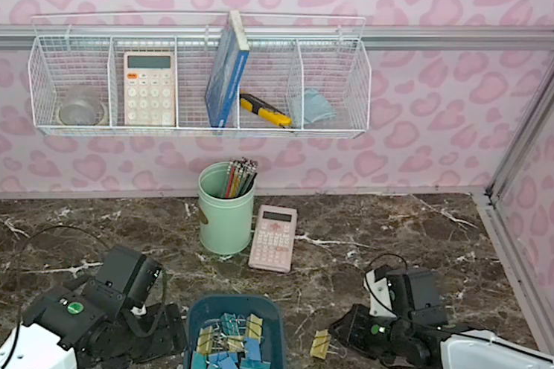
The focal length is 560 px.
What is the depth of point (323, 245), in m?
1.143
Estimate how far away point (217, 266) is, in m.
1.110
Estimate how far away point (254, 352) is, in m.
0.950
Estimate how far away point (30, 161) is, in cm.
120.6
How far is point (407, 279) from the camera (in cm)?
75.8
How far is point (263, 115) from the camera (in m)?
0.983
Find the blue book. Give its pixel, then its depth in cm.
(228, 71), 88.9 cm
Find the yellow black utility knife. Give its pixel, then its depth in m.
(252, 102), 0.999 m
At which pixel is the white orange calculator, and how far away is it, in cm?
(148, 76), 95.5 cm
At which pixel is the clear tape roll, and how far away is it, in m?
(71, 112), 0.990 m
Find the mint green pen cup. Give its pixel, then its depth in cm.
(227, 228), 111.0 cm
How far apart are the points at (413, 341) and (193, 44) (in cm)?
60.2
